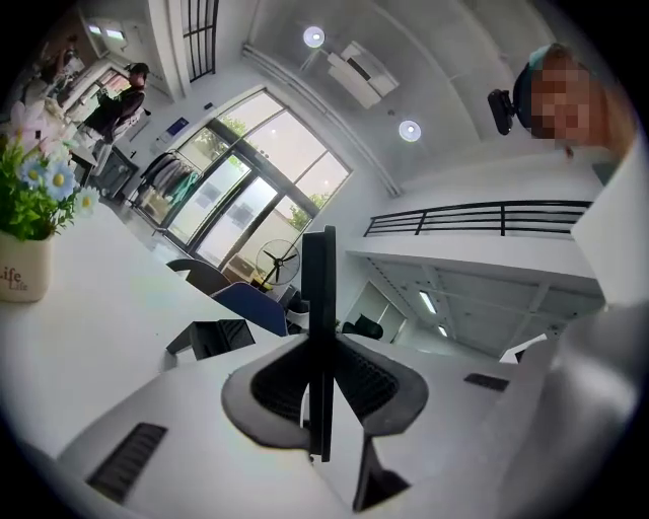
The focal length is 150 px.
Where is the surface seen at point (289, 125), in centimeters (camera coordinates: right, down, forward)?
(-87.0, -363.5, 331.8)

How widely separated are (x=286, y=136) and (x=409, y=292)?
5.660 m

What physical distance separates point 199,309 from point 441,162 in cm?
526.3

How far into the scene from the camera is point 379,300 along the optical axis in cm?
470.9

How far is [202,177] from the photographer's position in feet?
8.301

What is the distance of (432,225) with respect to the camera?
2.712 m

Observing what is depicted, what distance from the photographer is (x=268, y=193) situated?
3292 mm

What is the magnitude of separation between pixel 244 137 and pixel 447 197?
15.917 ft

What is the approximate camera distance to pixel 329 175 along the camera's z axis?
3.959 meters

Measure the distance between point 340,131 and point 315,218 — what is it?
8.873 ft

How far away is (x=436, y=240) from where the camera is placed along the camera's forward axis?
2175mm

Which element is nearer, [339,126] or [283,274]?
[283,274]

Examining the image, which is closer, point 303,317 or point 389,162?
point 303,317

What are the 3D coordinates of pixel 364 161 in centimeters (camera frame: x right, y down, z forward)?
(126.1, -287.6, 397.8)

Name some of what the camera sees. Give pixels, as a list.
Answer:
- handset (318, 285)

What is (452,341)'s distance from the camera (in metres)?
4.135

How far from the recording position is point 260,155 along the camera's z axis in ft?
9.839

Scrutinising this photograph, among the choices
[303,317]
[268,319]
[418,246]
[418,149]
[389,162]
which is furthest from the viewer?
[389,162]
